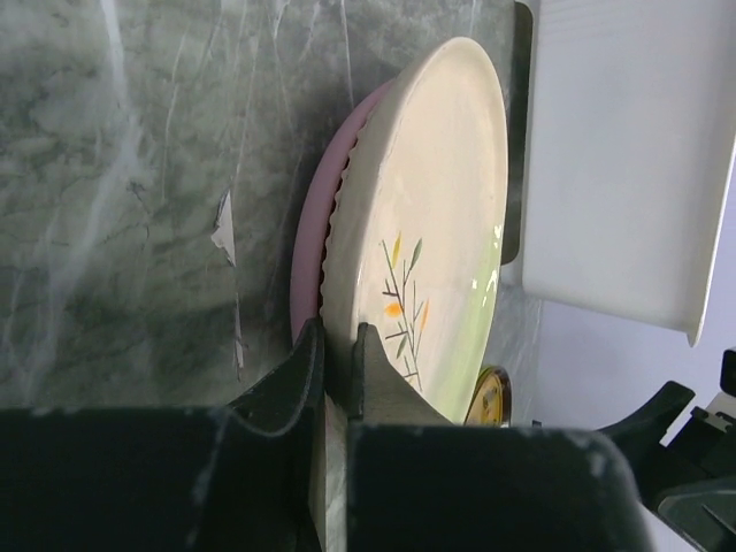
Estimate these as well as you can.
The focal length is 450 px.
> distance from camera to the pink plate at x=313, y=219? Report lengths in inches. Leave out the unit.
5.8
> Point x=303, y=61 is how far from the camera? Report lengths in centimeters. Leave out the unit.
17.6
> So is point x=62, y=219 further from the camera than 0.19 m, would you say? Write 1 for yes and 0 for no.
0
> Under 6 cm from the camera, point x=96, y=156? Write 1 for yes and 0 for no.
0
